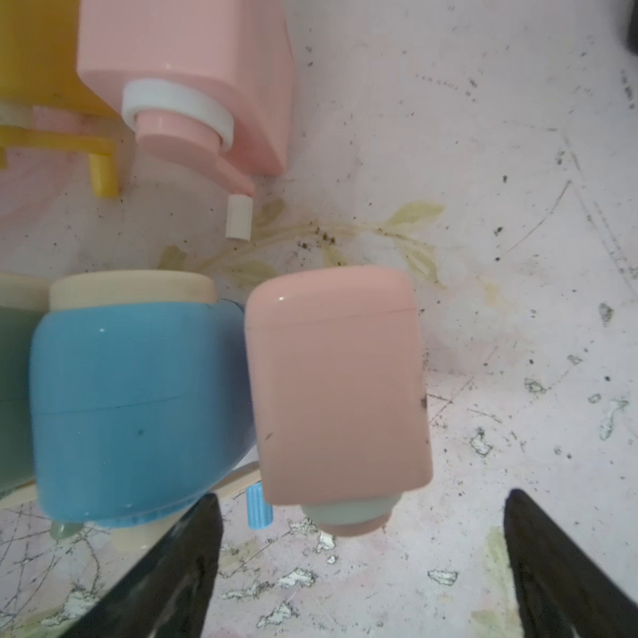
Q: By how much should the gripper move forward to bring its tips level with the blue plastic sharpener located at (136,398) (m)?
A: Roughly 0.016 m.
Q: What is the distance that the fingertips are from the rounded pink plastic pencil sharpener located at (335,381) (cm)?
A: Roughly 3.3 cm.
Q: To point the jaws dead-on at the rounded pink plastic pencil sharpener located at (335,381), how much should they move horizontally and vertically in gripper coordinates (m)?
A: 0.008 m left, then 0.026 m up.
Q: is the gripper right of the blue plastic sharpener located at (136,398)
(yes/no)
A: Yes.
